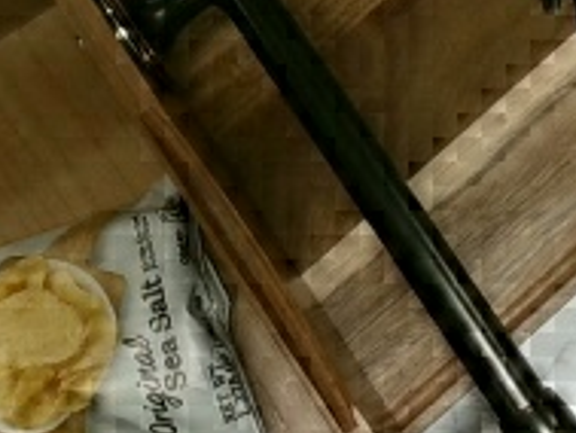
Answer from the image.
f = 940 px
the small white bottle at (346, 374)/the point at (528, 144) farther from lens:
not in view
